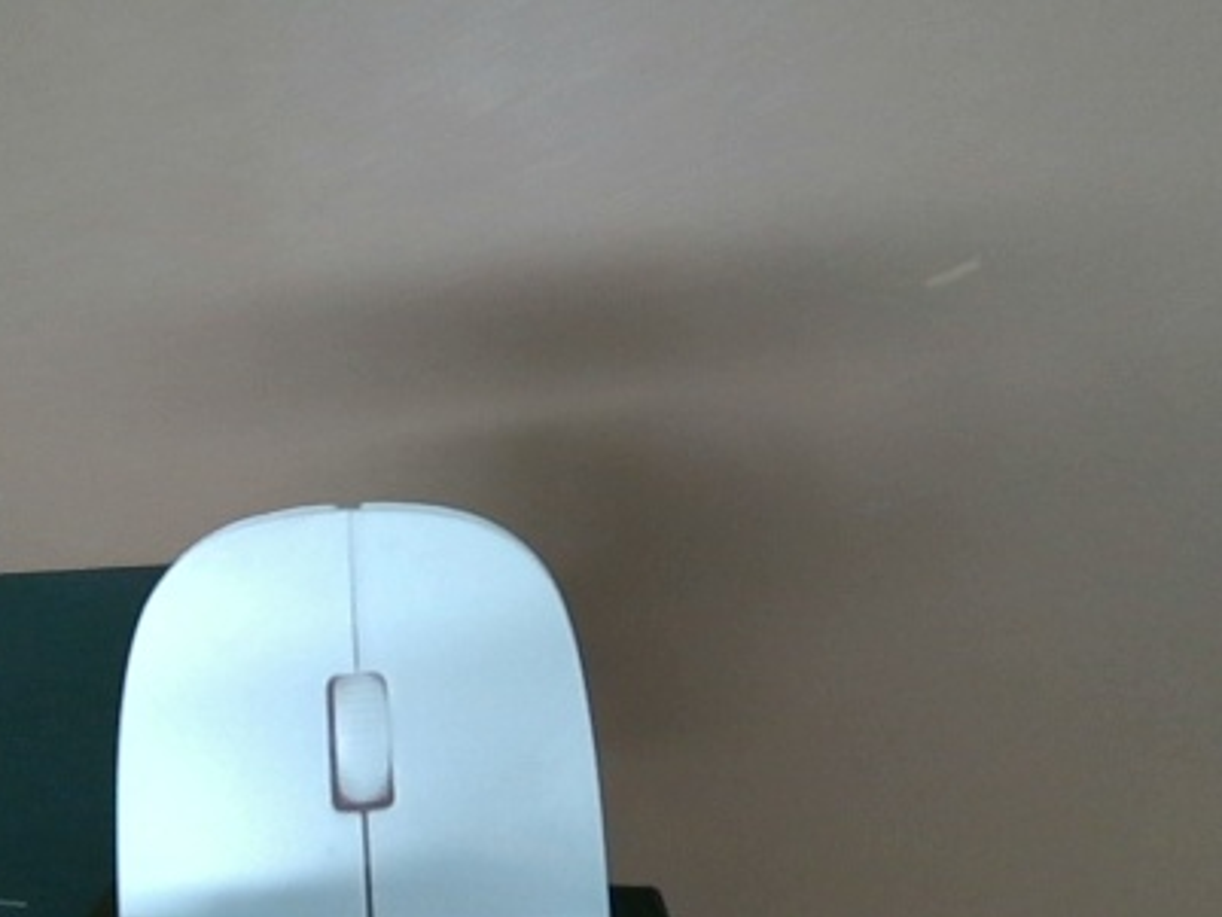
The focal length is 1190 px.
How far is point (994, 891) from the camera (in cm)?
32.7
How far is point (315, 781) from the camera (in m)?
0.139
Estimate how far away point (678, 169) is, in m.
0.284
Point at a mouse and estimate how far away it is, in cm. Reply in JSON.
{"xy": [361, 845], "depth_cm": 13.7}
